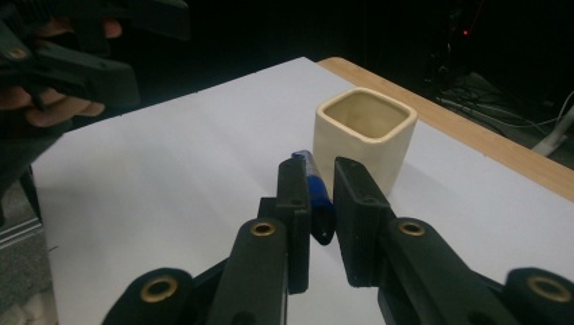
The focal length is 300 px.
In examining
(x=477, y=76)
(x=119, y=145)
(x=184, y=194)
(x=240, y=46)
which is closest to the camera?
(x=184, y=194)

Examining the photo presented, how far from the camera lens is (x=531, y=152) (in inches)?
17.48

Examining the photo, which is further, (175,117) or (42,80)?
(175,117)

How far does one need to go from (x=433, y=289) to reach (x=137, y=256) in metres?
0.31

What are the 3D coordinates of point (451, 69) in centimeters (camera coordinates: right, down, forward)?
(105.1, -59.1, 186.8)

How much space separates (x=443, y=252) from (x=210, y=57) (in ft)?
3.76

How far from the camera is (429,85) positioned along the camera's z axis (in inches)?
67.36

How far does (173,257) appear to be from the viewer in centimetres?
29.2

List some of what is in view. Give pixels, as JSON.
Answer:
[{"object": "blue plastic pen", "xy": [312, 190]}]

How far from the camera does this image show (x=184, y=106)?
19.33 inches

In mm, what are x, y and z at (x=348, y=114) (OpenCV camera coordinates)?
(71, -55, 339)

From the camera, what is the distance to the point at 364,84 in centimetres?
59.4

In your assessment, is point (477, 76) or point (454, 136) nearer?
point (454, 136)

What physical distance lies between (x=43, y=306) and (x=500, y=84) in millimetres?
2093

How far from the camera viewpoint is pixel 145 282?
54mm

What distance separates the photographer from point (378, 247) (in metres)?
0.07

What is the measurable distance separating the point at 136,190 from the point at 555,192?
513 mm

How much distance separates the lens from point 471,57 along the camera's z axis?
189.5cm
